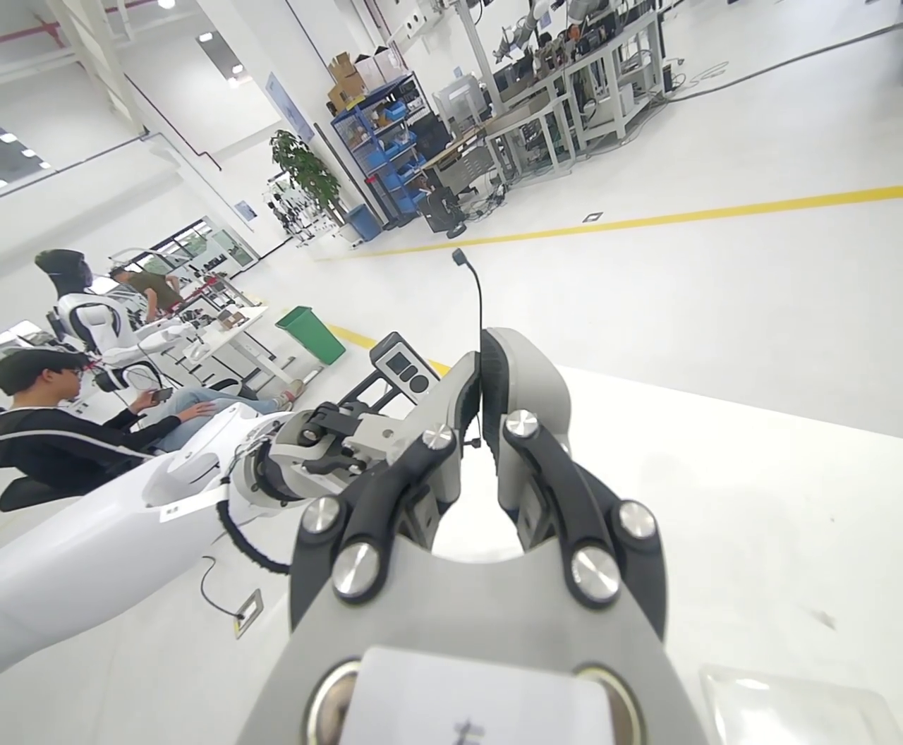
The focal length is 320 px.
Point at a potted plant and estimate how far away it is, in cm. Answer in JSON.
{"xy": [293, 156], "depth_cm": 444.5}
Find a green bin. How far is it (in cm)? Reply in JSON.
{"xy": [302, 324], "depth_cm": 236.6}
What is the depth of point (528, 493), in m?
0.083
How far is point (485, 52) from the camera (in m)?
3.644
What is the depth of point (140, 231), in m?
4.813
